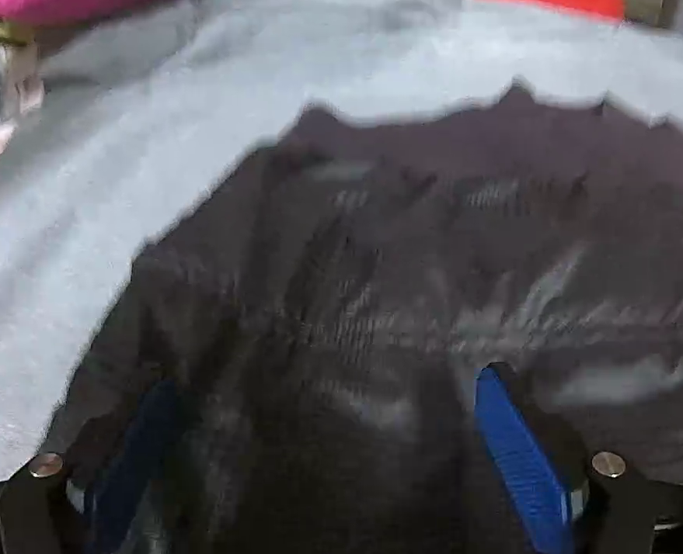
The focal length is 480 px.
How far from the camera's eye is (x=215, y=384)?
14.6cm

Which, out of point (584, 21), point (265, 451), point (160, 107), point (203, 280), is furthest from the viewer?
point (584, 21)

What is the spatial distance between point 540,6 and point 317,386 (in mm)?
640

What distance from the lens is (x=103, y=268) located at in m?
0.242

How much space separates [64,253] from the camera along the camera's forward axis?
0.822 feet

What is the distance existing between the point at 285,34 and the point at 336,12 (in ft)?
0.204

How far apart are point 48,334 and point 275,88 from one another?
11.02 inches

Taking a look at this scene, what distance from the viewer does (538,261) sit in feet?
0.590

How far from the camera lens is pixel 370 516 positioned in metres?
0.120

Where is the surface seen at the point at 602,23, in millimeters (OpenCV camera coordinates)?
(380, -354, 540)

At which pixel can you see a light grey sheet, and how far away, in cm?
(29, 207), 28.5 cm

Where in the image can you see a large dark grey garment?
(480, 253)

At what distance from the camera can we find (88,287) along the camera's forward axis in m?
0.233

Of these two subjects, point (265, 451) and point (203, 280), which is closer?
point (265, 451)

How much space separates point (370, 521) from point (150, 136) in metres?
0.327

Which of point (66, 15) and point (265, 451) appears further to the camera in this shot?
point (66, 15)

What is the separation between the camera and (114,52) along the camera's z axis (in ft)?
1.457

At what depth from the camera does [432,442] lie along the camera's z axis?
0.445 ft

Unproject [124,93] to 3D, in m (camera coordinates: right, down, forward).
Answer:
(-0.214, -0.180, 0.413)
